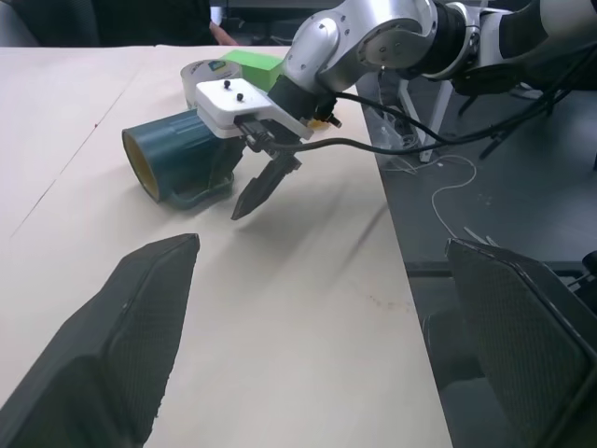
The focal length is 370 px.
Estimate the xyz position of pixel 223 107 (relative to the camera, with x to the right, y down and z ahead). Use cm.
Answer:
(-6.0, -9.4, 29.2)

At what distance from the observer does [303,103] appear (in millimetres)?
334

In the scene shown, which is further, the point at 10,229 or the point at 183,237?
the point at 10,229

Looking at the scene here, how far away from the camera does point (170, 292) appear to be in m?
0.079

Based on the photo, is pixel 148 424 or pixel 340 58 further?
pixel 340 58

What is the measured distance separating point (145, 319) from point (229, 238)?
0.305 metres

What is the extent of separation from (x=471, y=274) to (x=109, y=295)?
79 mm

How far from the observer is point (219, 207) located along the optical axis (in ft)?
1.316

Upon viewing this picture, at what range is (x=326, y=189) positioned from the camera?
425 mm

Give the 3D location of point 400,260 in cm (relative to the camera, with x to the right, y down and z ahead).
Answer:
(9.8, 3.4, 35.3)

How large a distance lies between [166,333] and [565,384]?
0.242 feet

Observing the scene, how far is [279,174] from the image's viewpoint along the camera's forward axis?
13.70 inches

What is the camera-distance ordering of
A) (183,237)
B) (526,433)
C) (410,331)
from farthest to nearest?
1. (410,331)
2. (183,237)
3. (526,433)

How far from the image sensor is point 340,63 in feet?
1.021

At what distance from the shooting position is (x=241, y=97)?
0.992 ft

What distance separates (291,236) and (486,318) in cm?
29.5

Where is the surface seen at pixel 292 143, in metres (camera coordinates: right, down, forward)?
(-0.005, -0.075, 0.337)

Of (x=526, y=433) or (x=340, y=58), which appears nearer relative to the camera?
(x=526, y=433)

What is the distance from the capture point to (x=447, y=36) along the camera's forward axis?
322 mm

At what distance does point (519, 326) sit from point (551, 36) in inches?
12.78

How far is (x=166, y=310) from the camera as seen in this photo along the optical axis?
7.7 centimetres

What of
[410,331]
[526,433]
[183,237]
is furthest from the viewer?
[410,331]

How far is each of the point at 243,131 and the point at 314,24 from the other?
0.112 metres
